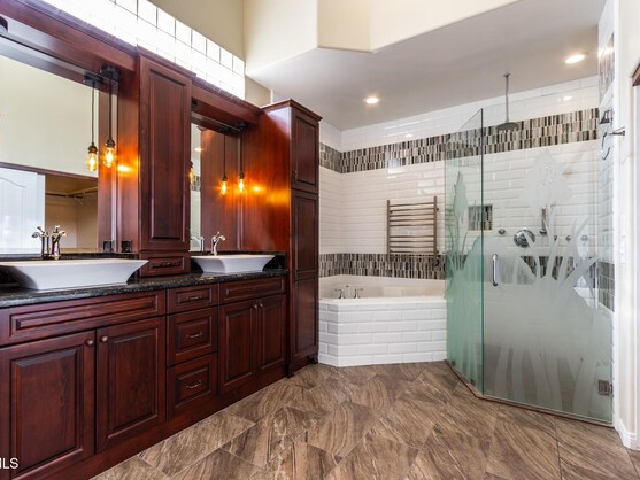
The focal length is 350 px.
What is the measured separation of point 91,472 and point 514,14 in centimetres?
352

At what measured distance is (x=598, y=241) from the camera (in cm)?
224

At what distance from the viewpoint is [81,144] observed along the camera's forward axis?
2059 mm

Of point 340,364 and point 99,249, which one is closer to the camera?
point 99,249

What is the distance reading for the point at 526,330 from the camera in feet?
8.12

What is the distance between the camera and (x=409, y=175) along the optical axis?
4.07 metres

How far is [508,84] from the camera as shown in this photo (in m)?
3.32

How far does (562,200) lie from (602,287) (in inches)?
23.2

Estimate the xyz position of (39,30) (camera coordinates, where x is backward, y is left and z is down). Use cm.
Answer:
(-166, 140, -104)

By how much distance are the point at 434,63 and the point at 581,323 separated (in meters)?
2.20

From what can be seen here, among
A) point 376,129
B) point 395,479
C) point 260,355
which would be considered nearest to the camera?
point 395,479

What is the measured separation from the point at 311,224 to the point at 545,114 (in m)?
1.96

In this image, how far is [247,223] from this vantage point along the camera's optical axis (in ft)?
10.1

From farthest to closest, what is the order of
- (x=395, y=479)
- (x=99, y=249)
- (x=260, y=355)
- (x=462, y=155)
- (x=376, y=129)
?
(x=376, y=129)
(x=462, y=155)
(x=260, y=355)
(x=99, y=249)
(x=395, y=479)

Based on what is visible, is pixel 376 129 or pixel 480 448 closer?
pixel 480 448

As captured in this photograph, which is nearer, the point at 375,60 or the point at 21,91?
the point at 21,91

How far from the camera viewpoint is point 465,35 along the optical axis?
8.25 ft

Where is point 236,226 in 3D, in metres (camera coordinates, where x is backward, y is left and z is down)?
(-3.09, 0.76, -0.12)

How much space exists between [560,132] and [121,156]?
116 inches

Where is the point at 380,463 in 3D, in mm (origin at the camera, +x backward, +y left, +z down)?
(-1747, -301, 1118)

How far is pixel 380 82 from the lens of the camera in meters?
3.19

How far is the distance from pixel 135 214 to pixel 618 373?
2.98 m

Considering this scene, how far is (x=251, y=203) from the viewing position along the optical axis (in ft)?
10.1
